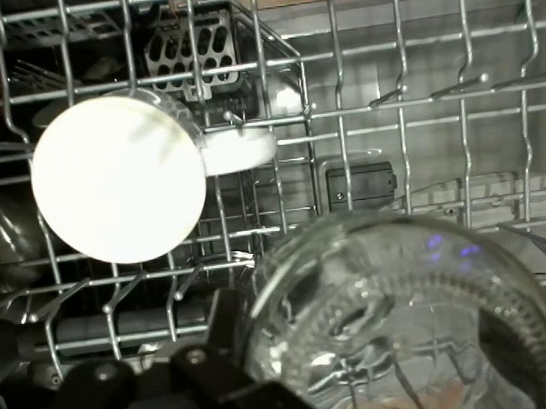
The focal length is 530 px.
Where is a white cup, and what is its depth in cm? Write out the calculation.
Position in the image: (120, 180)
Opposite edges: (86, 99), (197, 220)
Size in pixels = √((197 − 86)² + (220 − 99)²) = 164 px
Real size ≈ 7.4 cm
Depth = focal length × real size / size in pixels = 530 × 7.4 / 164 = 23.9 cm
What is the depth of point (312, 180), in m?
0.746
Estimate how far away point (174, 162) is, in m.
0.251
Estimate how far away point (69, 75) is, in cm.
33.1
